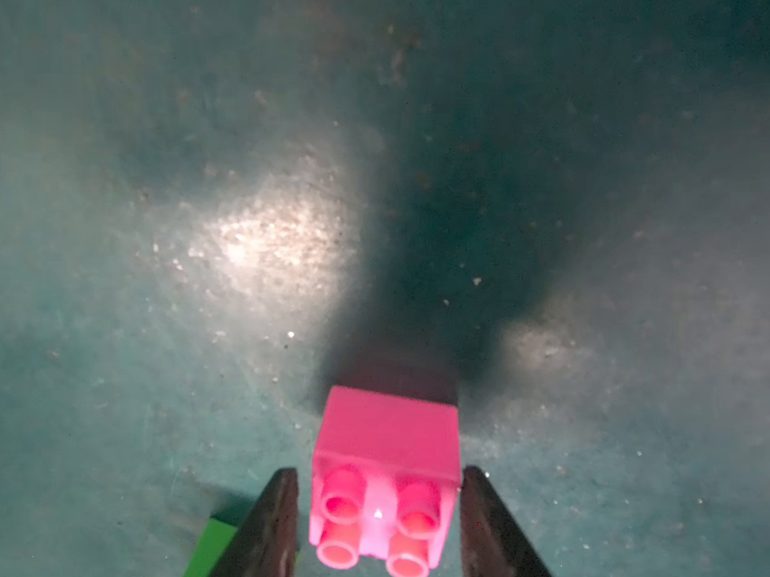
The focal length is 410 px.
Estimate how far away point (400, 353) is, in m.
0.099
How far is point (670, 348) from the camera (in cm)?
8.9
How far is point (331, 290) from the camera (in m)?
0.094
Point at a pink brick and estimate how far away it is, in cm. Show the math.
Position in the image: (387, 443)
Edge pixels: (312, 473), (455, 498)
Apparent size = √((455 - 312)² + (498 - 473)²) = 145 px
True size ≈ 3.0 cm
Depth = focal length · true size / apparent size = 410 · 3.0 / 145 = 8.5 cm
